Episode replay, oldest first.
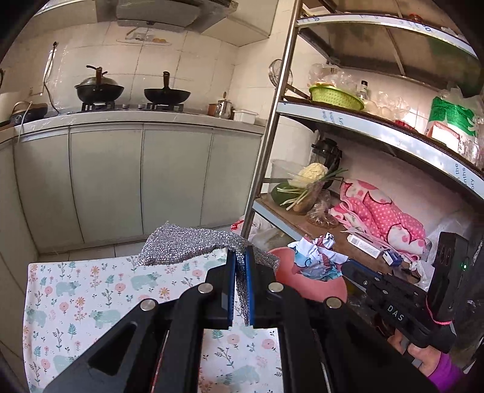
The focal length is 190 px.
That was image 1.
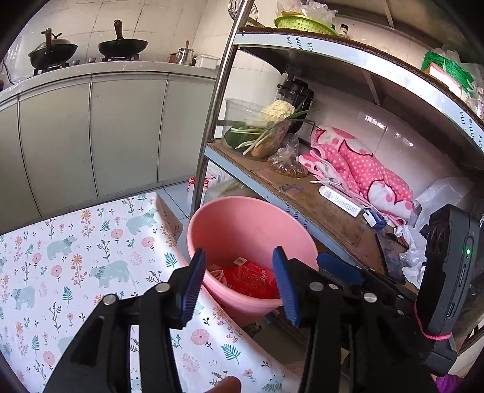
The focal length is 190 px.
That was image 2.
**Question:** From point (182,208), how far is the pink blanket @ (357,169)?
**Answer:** 940mm.

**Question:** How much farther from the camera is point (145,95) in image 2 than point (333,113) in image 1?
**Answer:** 275mm.

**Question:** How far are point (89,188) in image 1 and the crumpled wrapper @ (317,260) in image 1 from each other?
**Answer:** 1020mm.

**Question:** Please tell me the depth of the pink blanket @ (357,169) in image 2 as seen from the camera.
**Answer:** 536mm.

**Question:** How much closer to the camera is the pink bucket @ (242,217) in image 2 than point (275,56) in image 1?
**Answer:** 632mm.

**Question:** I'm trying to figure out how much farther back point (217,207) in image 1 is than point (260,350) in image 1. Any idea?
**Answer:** 1054mm.

